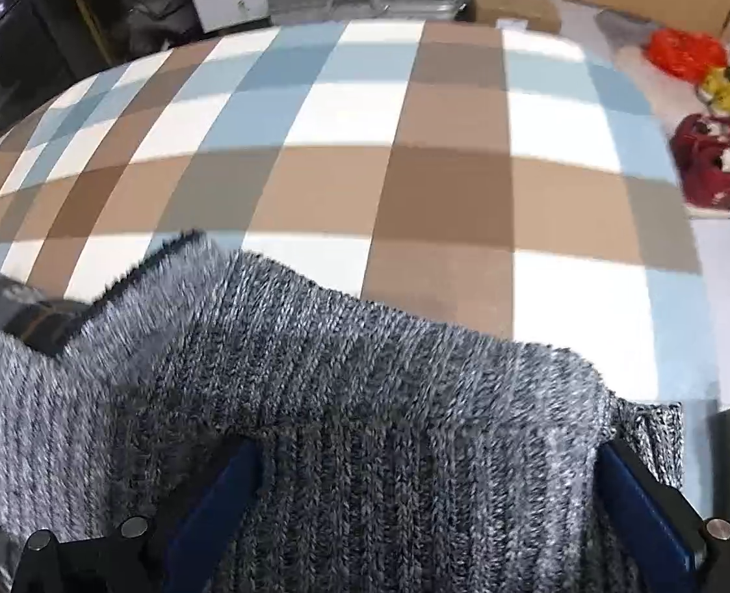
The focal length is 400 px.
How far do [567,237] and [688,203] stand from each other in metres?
0.73

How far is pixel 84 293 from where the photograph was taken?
18.9 centimetres

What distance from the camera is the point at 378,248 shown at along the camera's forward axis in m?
0.17

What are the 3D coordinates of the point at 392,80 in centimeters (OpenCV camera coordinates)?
(1.3, -13.8, 23.0)

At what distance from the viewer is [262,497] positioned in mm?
111

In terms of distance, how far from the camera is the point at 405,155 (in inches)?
7.68

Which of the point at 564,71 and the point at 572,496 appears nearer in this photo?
the point at 572,496

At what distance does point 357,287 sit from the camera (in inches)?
6.44

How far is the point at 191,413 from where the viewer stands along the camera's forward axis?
0.429 feet

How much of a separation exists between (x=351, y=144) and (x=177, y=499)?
0.18m

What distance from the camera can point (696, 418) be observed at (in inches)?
4.67

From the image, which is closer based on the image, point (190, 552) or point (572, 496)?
point (190, 552)

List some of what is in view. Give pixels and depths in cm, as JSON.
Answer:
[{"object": "checked bedspread", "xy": [350, 167], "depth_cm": 19.6}]

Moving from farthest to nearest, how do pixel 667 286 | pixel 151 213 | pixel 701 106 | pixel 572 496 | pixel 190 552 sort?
1. pixel 701 106
2. pixel 151 213
3. pixel 667 286
4. pixel 572 496
5. pixel 190 552

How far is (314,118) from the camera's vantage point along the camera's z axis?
0.22 metres

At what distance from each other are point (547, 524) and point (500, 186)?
148 millimetres

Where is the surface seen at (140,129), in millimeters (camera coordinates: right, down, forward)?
(-176, -127, 253)

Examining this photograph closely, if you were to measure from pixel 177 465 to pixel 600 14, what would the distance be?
1.73m
